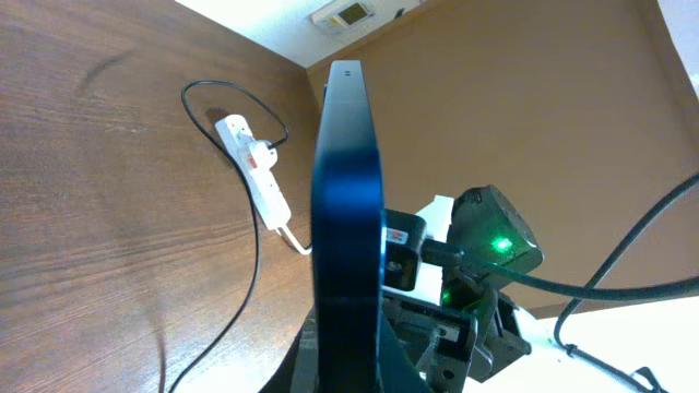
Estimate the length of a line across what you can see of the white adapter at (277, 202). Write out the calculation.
Real size ≈ 28.4 cm
Endpoints: (234, 115), (304, 255)
Size in pixels = √((304 − 234)² + (255 − 115)²) = 157 px
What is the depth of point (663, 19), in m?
0.69
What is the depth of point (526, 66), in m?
0.81
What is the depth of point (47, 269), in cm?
31.2
